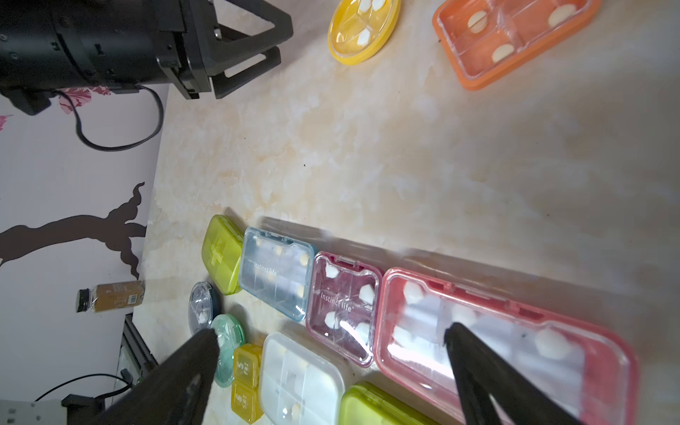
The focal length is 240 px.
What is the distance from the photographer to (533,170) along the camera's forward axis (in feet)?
0.473

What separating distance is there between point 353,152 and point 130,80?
0.199 m

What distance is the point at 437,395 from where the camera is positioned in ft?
0.469

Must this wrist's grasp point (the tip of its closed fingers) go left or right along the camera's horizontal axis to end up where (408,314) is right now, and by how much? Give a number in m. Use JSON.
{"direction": "right", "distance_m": 0.051}

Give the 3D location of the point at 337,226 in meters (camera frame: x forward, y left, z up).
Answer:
(0.232, -0.004, -0.017)

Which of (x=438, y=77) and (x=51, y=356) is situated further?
(x=51, y=356)

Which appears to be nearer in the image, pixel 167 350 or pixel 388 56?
pixel 388 56

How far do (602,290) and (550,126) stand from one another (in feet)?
0.287

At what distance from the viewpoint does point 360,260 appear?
0.213 m

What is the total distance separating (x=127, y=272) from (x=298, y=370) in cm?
64.7

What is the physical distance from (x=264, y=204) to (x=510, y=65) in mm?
269

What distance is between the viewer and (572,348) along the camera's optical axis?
0.375ft

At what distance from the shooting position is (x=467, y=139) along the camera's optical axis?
169 millimetres

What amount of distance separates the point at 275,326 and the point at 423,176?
21.7 cm

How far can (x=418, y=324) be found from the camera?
0.515ft

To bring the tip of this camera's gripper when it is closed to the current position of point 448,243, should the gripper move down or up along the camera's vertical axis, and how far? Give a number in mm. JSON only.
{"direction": "up", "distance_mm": 27}

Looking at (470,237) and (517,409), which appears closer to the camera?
(517,409)

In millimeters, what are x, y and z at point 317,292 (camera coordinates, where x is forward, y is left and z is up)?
(213, 14, -71)

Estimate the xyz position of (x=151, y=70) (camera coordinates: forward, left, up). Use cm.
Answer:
(19.5, 14.9, 10.5)

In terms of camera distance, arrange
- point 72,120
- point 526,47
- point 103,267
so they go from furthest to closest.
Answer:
point 103,267, point 72,120, point 526,47

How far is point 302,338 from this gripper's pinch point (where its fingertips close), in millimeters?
168

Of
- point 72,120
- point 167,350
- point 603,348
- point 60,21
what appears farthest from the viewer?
point 72,120

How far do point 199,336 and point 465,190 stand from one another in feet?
0.560

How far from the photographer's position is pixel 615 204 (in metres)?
0.122

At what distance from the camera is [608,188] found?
4.89 inches

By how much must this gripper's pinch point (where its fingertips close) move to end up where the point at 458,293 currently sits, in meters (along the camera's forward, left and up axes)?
(0.051, -0.077, 0.001)

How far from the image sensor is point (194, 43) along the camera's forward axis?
18.4cm
